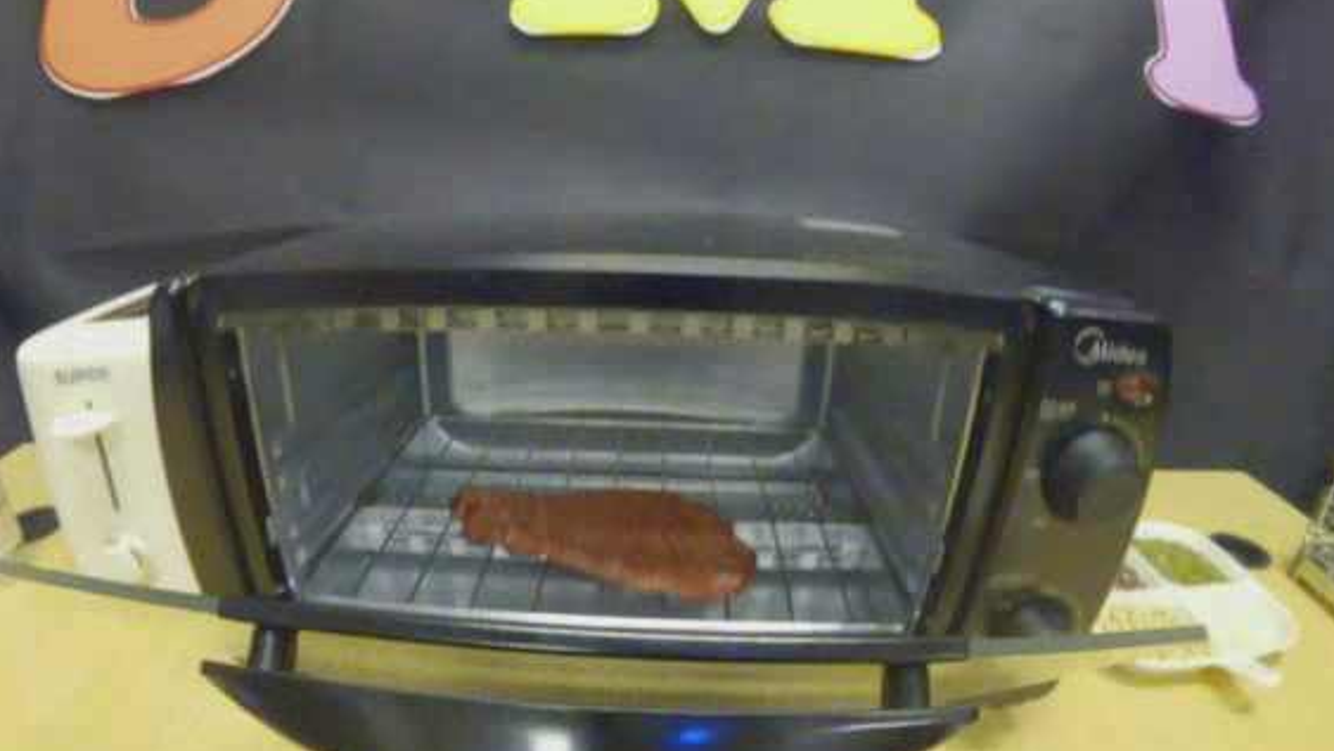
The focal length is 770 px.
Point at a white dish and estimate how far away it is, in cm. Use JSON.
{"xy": [1211, 605], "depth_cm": 33.3}
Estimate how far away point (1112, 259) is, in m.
0.57
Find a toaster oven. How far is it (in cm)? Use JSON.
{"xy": [655, 437], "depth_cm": 45.4}
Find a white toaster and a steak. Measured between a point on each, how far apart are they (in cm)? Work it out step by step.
White toaster: pixel (105, 463), depth ≈ 30.2 cm
Steak: pixel (605, 541), depth ≈ 30.4 cm
Difference in the image plane ≈ 24.2 cm
Depth difference = 30.4 − 30.2 = 0.2 cm
Total distance = √(difference in the image plane² + depth difference²) = √(24.2² + 0.2²) = 24.2 cm
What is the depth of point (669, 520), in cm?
31.0
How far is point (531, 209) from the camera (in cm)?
55.1
